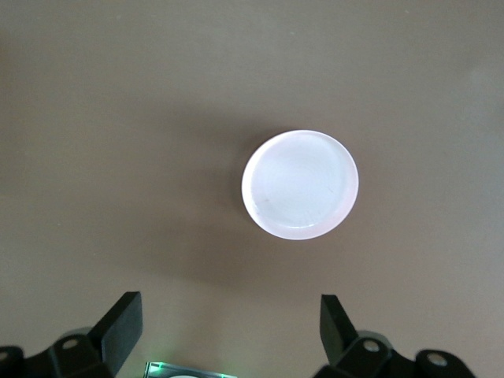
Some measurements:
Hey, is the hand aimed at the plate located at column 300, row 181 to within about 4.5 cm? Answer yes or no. no
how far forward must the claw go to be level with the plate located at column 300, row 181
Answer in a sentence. Only counting the approach direction, the plate located at column 300, row 181 is forward of the fingertip plane by 34.2 cm.
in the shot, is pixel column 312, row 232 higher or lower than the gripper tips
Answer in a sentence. Pixel column 312, row 232 is higher in the shot.
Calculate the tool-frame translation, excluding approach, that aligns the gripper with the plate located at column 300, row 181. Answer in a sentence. To center the plate located at column 300, row 181 on the tool axis, the gripper moves 9.0 cm right and 3.5 cm up.
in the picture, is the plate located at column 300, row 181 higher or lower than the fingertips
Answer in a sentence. The plate located at column 300, row 181 is higher in the picture.
